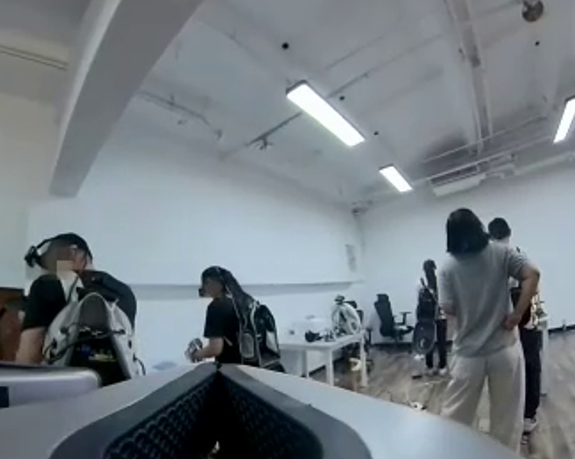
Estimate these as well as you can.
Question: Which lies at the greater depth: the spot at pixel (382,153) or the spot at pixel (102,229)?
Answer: spot at pixel (382,153)

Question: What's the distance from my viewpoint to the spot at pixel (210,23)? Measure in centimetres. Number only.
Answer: 166

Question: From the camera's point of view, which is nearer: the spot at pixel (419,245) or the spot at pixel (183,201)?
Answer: spot at pixel (183,201)

